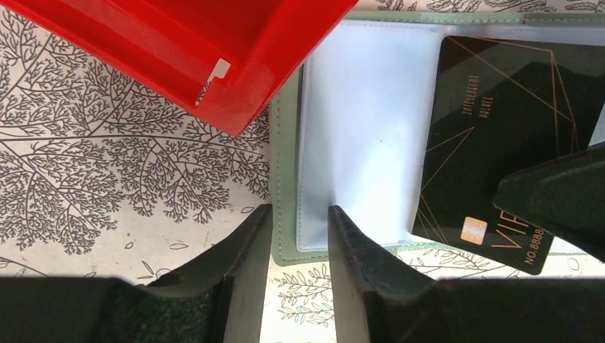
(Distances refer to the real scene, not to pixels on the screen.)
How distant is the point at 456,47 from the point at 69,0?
0.415 ft

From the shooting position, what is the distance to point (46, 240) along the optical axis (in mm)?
140

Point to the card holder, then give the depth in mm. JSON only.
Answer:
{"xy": [282, 172], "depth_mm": 144}

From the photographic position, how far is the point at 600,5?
147 mm

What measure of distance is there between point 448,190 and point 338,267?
73mm

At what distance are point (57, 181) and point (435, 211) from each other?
15.3cm

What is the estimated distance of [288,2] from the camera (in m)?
0.076

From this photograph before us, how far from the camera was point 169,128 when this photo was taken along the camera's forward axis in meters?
0.135

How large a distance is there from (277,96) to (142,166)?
59 mm

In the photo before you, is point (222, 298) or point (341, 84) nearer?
point (222, 298)

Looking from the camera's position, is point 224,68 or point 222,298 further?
point 224,68

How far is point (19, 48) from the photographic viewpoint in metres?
0.119

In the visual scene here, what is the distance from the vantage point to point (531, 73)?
0.427ft

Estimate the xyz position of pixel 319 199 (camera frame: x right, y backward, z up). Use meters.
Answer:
(0.007, -0.150, -0.012)

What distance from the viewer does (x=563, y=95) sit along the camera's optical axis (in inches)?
5.05

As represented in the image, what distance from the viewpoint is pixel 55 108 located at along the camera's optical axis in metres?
0.126

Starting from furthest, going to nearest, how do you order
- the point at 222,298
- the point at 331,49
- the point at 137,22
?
the point at 331,49, the point at 137,22, the point at 222,298

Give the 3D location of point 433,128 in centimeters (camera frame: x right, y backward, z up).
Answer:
(5.4, -14.5, 1.8)
